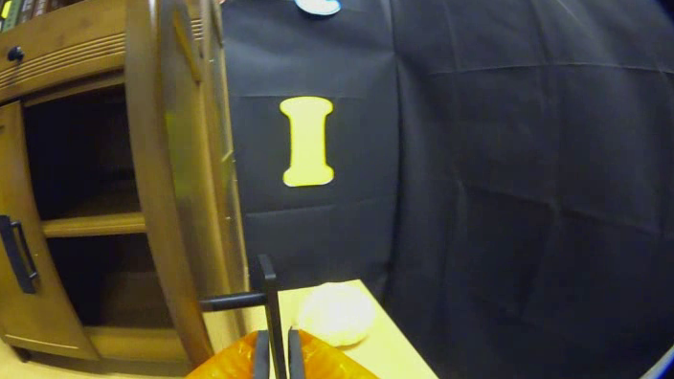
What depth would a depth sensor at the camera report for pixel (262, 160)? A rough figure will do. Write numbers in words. Eight hundred seventy-seven millimetres
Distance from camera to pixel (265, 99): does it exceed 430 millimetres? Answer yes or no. Yes
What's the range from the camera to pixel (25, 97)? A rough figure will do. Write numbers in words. Two hundred twenty-six millimetres
